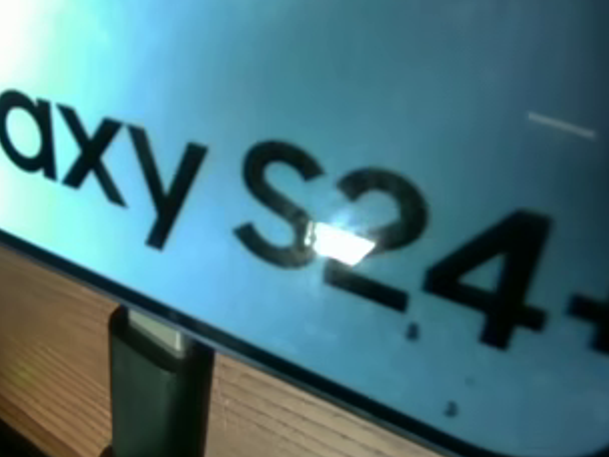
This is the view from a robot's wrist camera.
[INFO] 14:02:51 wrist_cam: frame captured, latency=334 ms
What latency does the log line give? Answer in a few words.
334 ms
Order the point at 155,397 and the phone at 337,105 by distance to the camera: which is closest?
phone
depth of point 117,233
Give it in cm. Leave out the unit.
5.1
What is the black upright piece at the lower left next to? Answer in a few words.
The edge of the blue panel
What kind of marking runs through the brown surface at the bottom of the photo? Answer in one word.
Grain
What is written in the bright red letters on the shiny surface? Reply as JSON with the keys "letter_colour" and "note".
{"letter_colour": "black", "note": "The large letters are black, not red."}
